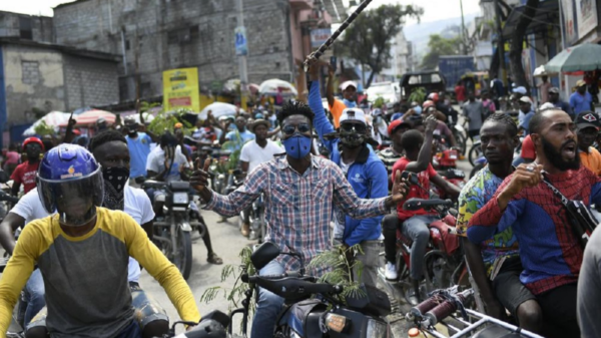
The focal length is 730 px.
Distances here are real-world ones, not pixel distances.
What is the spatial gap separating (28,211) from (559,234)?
10.8 ft

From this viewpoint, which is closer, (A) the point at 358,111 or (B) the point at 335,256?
(B) the point at 335,256

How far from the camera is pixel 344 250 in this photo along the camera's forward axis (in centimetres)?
434

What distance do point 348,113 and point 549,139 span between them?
101 inches

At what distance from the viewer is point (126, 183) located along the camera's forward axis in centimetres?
477

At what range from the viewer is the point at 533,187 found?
3623mm

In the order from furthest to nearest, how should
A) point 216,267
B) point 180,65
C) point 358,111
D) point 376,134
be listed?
1. point 180,65
2. point 376,134
3. point 216,267
4. point 358,111

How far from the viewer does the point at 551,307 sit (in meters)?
3.61

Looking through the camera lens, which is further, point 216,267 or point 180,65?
point 180,65

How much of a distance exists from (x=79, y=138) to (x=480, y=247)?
10547mm

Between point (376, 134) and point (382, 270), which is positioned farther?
point (376, 134)

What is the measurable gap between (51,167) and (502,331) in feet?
6.48

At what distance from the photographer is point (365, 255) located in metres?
5.76

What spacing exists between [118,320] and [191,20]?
135ft

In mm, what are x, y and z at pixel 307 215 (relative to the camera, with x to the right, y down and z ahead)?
(42, 297, 4680)

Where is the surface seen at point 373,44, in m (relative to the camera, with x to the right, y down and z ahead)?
(5.80, -9.92, 58.06)

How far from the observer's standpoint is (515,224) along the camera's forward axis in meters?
3.83

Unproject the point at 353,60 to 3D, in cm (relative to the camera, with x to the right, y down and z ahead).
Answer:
(480, -987, 6631)

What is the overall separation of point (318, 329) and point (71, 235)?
1.28 meters

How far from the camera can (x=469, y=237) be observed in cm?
400

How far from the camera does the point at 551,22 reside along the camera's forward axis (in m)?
25.4

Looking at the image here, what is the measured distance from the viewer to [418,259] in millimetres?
6512

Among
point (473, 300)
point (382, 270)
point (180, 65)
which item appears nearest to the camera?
point (473, 300)
